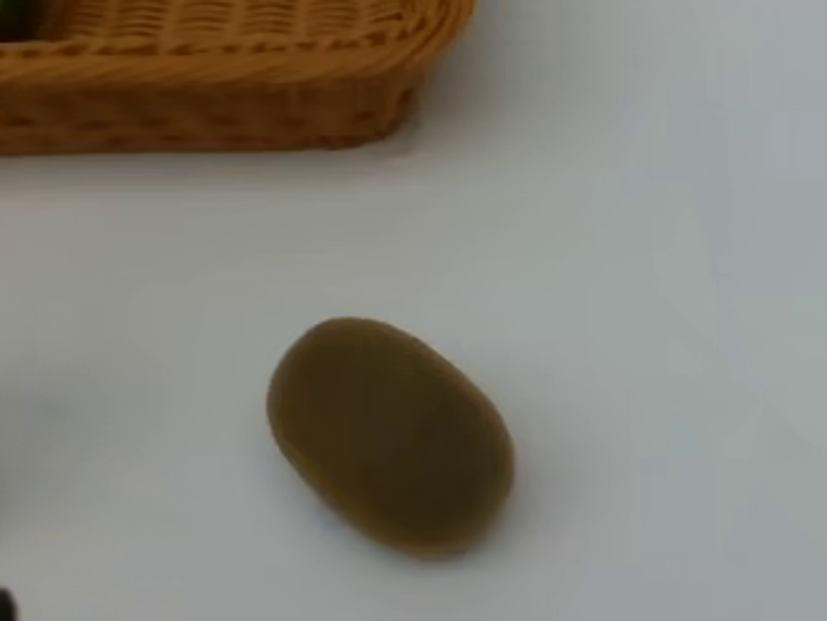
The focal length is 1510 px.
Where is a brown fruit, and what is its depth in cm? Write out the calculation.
Pixel: (393, 436)
Edges: (297, 341), (489, 533)
Span in pixels = √((489 − 297)² + (533 − 341)²) = 272 px
Real span ≈ 8.2 cm
Distance from the camera = focal length × real span / span in pixels = 1510 × 8.2 / 272 = 45.5 cm
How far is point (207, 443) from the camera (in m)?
0.475
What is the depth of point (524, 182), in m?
0.549
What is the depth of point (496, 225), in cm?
53.4
